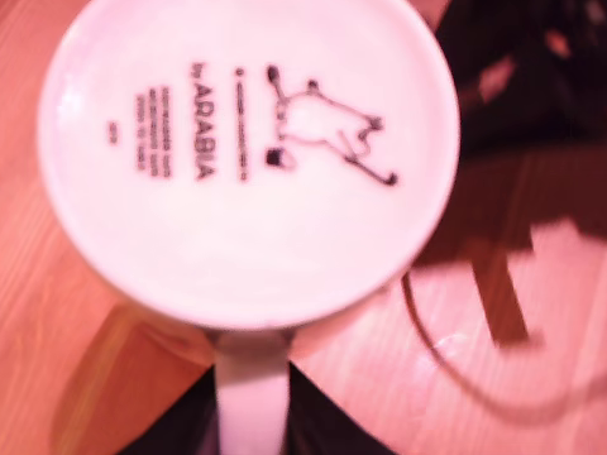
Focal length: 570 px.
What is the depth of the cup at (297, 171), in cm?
9.6
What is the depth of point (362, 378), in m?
0.254
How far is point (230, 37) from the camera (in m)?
0.102
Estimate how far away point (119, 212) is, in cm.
9.4
